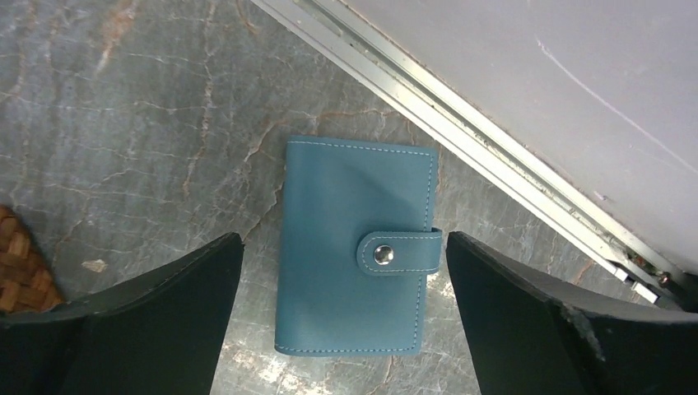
(1) How much left-right adjustment before the fingers are lined up with the card holder at column 354, row 247?
Solution: I'd say 0.2 inches right.
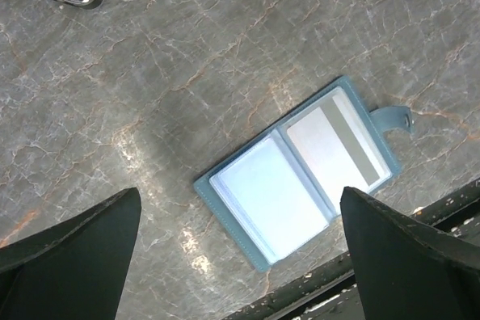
(2) How much left-right adjustment before the fingers are lined up with the holder at column 298, row 172?
Solution: I'd say 1.9 inches right.
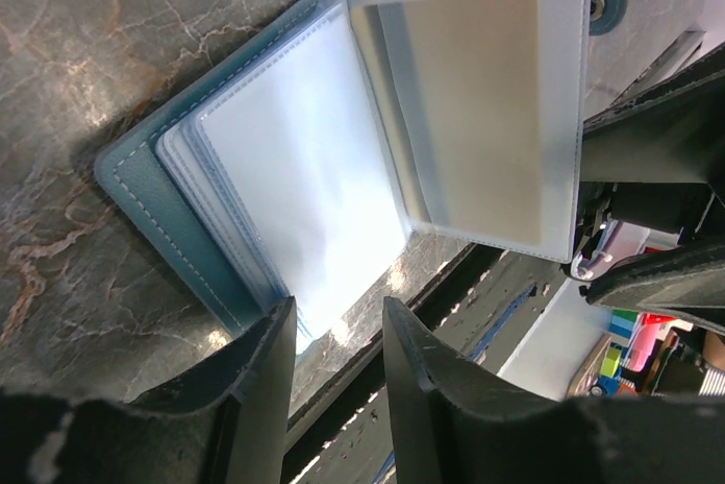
(3) How much left-right adjustment before the fingers are lined up with the raised sleeve at column 489, row 115?
Solution: I'd say 1.7 inches right.
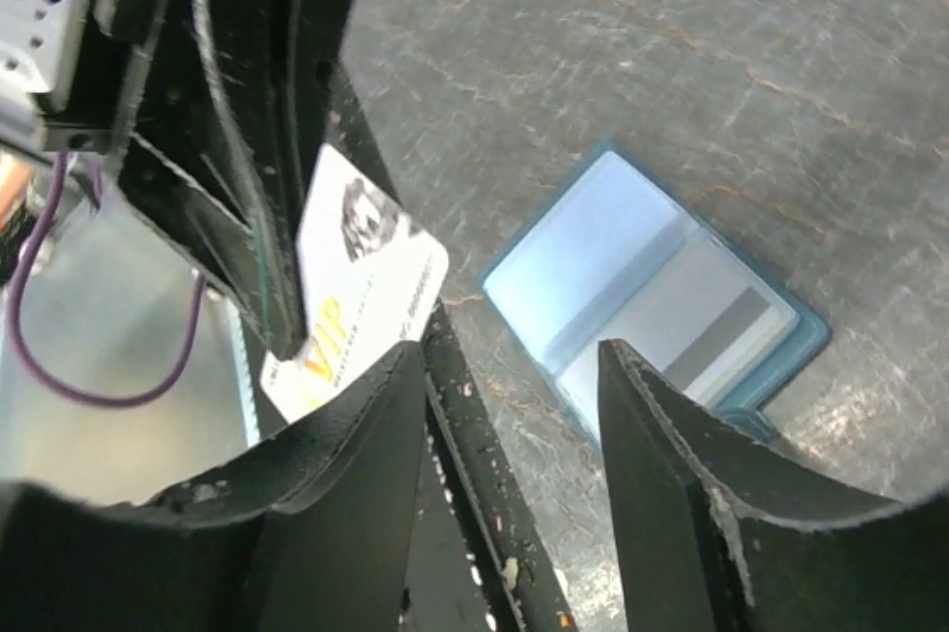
(4) How much left-right adjustment before the fingers are lined up with the holder at column 617, row 265?
Solution: I'd say 1.9 inches right.
